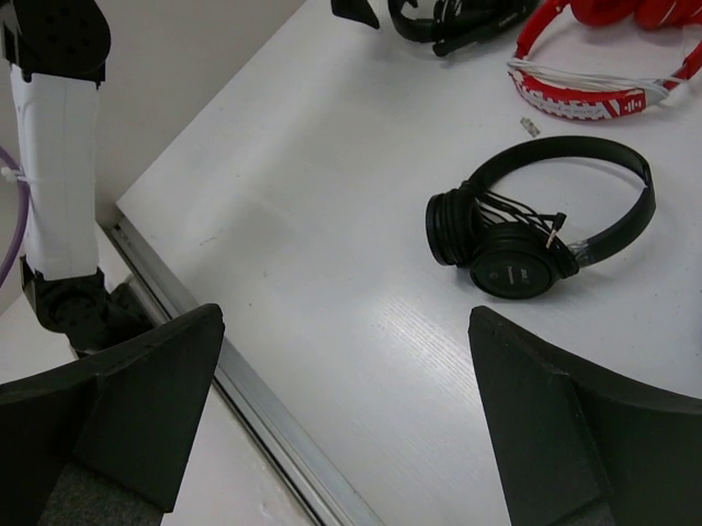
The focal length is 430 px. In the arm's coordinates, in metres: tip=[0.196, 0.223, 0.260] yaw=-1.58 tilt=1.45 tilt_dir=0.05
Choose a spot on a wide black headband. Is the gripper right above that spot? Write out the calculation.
Wide black headband: pixel (610, 241)
Where the gripper would land: (484, 434)
Offset right in the picture ≈ 0.120 m
Offset up in the picture ≈ 0.118 m
Picture right, in the arm's axes = (cos(yaw), sin(yaw)) = (cos(-1.58), sin(-1.58)) = (-0.009, -1.000)
Picture up, in the arm's axes = (-sin(yaw), cos(yaw)) = (1.000, -0.009)
Move = offset right × picture right + offset up × picture up = 0.120 × (-0.009, -1.000) + 0.118 × (1.000, -0.009) = (0.117, -0.121) m
Goal = tip + move = (0.196, 0.223) + (0.117, -0.121) = (0.313, 0.102) m
Distance to move = √(0.117² + (-0.121)²) = 0.168 m
Lined up (within 0.02 m)? 0.168 ≥ 0.02, so no
